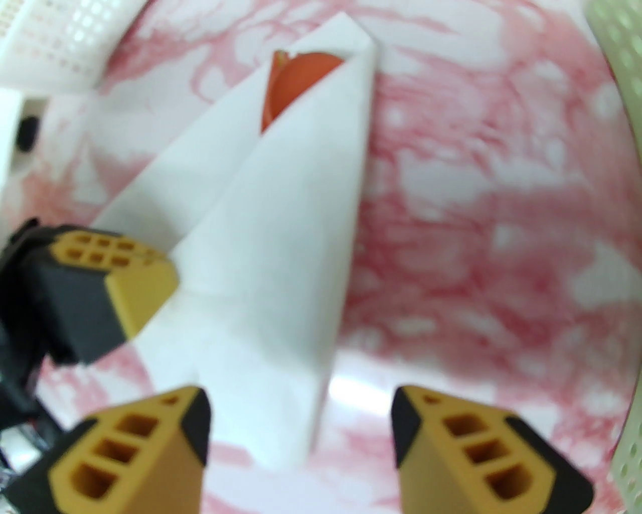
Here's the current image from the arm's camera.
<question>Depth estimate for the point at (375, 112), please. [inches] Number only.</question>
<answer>5</answer>
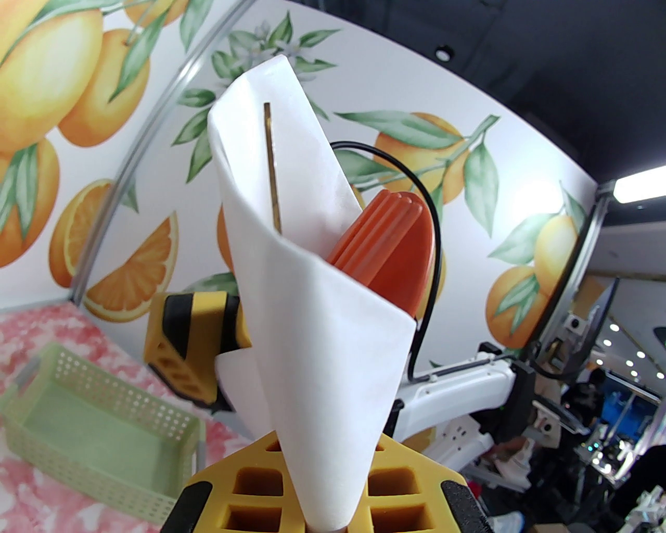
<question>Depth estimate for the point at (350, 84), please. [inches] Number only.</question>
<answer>27</answer>
